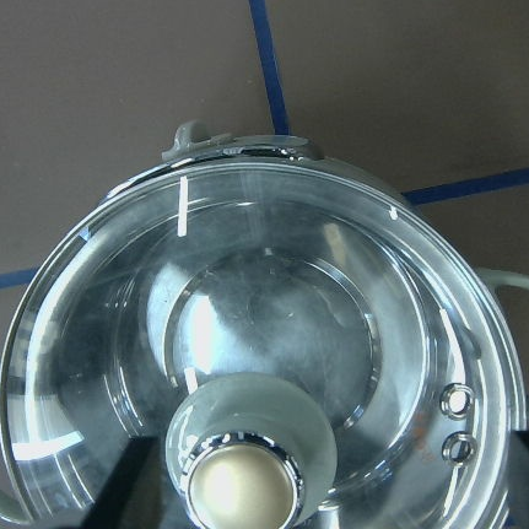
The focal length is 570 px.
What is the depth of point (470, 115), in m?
0.36
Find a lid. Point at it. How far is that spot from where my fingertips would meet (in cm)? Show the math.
Where the fingertips would meet: pixel (330, 443), depth ≈ 16.0 cm
Lid: pixel (280, 268), depth ≈ 30.8 cm
Forward = object depth − fingertip depth = 30.8 − 16.0 = 14.8 cm
Right of the fingertips ≈ -1.7 cm
Down from the fingertips ≈ -4.0 cm
Straight-line distance = √(forward² + right² + down²) = √(14.8² + (-1.7)² + (-4.0)²) = 15.4 cm
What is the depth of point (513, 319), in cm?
38.2
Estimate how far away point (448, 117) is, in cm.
36.6
